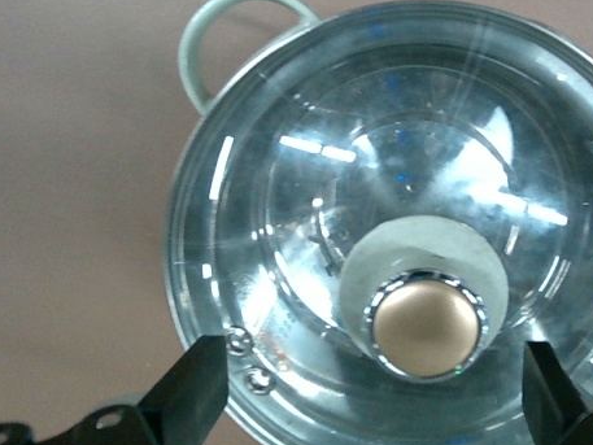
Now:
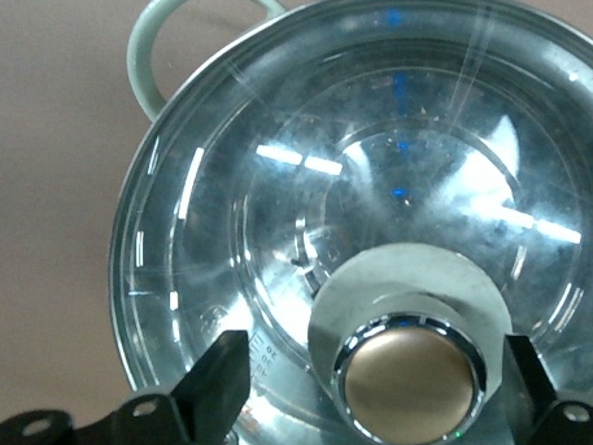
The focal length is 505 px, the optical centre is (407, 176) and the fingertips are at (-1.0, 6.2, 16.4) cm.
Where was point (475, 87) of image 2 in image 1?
[475, 84]
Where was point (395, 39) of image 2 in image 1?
[405, 43]
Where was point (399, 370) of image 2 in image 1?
[418, 315]
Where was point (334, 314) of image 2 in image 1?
[361, 274]
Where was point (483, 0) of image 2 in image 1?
[482, 12]
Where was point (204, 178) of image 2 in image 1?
[235, 165]
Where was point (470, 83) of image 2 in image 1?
[471, 81]
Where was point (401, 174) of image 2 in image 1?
[407, 161]
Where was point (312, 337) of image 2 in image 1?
[342, 294]
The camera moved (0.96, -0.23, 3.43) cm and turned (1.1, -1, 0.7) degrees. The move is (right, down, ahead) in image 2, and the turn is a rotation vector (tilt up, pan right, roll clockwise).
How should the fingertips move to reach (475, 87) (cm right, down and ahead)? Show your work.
In image 1: (475, 84)
Lens distortion: small
Corrected for the turn = (475, 84) rotated by (-1.1, 1, -0.7) degrees = (483, 93)
Disparity in x = 483 − 475 = 8 px, too small to triangulate
Estimated depth ≈ 26.2 cm
Right of the camera = (x − centre x) × depth / focal length = (475 − 407) × 26.2 / 505 = 3.5 cm
Down from the camera = (y − centre y) × depth / focal length = (87 − 176) × 26.2 / 505 = -4.6 cm
Offset = (right, down, depth) − fingertips = (3.5, -4.6, 26.2) − (-1.0, 6.2, 16.4) = (4.5, -10.8, 9.8) cm
Between the fingers? no
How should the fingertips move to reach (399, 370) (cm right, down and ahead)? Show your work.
In image 1: (418, 315)
Lens distortion: small
Corrected for the turn = (418, 315) rotated by (-1.1, 1, -0.7) degrees = (429, 325)
Disparity in y = 325 − 370 = -45 px
Pixels from centre = 325 − 176 = 149 px
Depth = (focal length × move down − pixels from centre × move ahead) / disparity = (505 × (-0.23) − 149 × 3.43) / (-45) = (-116.15 − 511.07) / (-45) = -627.22 / (-45) = 13.9 cm
Right of the camera = (x − centre x) × depth / focal length = (399 − 407) × 13.9 / 505 = -0.2 cm
Down from the camera = (y − centre y) × depth / focal length = (370 − 176) × 13.9 / 505 = 5.3 cm
Offset = (right, down, depth) − fingertips = (-0.2, 5.3, 13.9) − (-1.0, 6.2, 16.4) = (0.8, -0.9, -2.5) cm
Between the fingers? maybe
